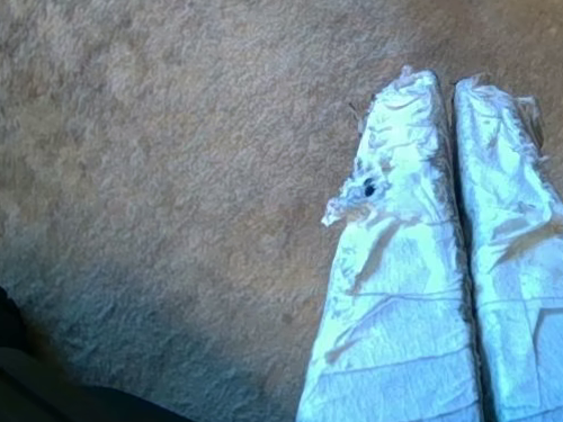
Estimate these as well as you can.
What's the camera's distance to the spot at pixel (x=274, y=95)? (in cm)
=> About 53.9 cm
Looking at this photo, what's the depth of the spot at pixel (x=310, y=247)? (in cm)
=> About 55.6 cm
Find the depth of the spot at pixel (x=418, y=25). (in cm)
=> About 51.0 cm
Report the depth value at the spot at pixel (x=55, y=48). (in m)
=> About 0.561 m
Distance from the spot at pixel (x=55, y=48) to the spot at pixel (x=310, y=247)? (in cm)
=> About 24.3 cm
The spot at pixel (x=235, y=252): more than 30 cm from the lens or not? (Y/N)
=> Y
